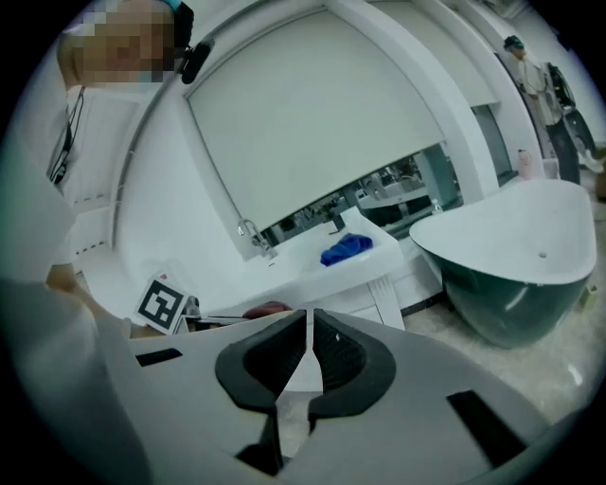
which is nearer, the spot at column 215, row 233 or the spot at column 323, row 296
Reply in plain English.
Answer: The spot at column 215, row 233 and the spot at column 323, row 296 differ in depth, and the closer of them is the spot at column 323, row 296.
Which is the more faraway one, the spot at column 423, row 209 or the spot at column 205, row 229? Reply in plain English.
Answer: Measured from the camera, the farther of the spot at column 423, row 209 and the spot at column 205, row 229 is the spot at column 423, row 209.
How distant is the spot at column 423, row 209 from the spot at column 267, row 132 in centimetres? Roughly is fine. Reply in plain English.
Answer: The distance from the spot at column 267, row 132 to the spot at column 423, row 209 is 150 centimetres.
Need depth of the spot at column 391, row 203 from the camera. Measure in centimetres. Roughly is fine. Reply in plain English.
Answer: From the lens, the spot at column 391, row 203 is about 134 centimetres away.
